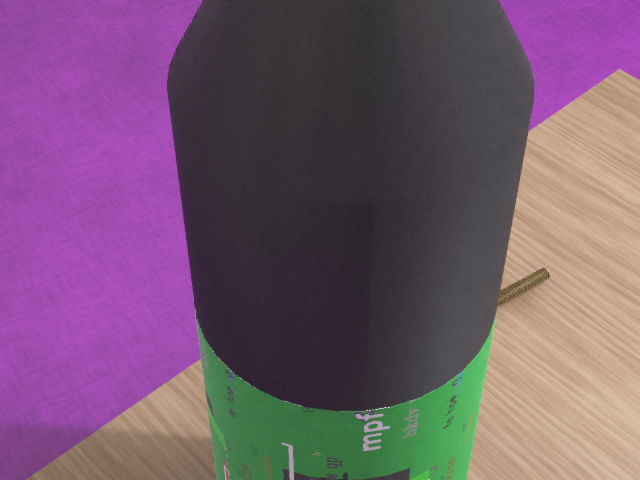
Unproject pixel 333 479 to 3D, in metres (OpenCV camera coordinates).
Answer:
(0.004, 0.068, 0.320)

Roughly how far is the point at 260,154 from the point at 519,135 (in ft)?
0.197

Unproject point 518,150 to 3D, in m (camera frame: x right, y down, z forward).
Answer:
(0.046, -0.021, 0.259)

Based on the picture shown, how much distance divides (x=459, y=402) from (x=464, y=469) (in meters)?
0.053

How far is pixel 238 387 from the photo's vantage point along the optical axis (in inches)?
12.07

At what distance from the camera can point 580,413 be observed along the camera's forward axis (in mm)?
480

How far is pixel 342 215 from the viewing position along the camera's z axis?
0.242 meters

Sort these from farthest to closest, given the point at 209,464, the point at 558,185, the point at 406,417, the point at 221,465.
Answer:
1. the point at 558,185
2. the point at 209,464
3. the point at 221,465
4. the point at 406,417

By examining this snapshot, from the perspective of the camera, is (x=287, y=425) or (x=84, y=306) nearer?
(x=287, y=425)

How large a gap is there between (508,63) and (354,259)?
0.056m

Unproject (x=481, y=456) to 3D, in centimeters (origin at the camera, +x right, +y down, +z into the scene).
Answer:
(6.7, 9.0, 46.6)

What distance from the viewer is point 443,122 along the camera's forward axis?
9.36 inches

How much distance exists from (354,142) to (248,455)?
0.130 meters

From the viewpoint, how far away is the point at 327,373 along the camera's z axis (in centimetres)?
28.4

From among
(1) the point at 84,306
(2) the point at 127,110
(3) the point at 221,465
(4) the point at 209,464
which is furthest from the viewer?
(2) the point at 127,110

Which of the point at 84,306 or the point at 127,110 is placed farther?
the point at 127,110

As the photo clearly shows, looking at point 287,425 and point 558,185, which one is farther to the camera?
point 558,185

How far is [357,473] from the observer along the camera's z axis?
1.041ft

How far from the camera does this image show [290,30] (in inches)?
9.06

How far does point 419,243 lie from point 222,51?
0.061 m

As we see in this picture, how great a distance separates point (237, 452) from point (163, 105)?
327 mm

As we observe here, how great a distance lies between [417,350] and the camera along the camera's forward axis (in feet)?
0.925

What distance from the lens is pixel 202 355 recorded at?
0.326 metres
